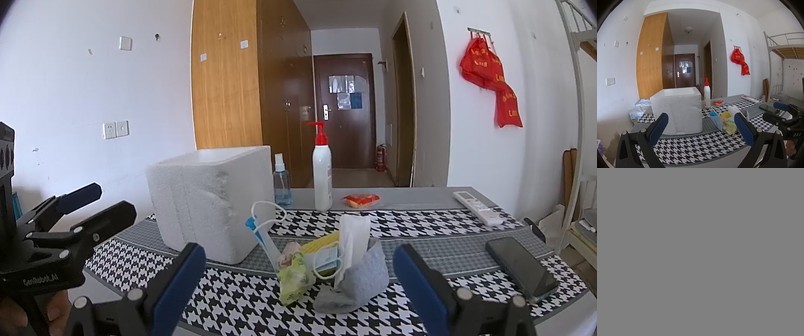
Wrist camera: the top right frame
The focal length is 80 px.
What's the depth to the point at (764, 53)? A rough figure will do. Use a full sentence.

The camera is separated from the point at (764, 53) by 1.7 m.

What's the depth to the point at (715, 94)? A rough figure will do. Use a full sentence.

The range from the camera to the point at (715, 94) is 2.2 m.

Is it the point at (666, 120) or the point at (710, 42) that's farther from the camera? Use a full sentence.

Between the point at (666, 120) and the point at (710, 42), the greater distance from the camera belongs to the point at (710, 42).

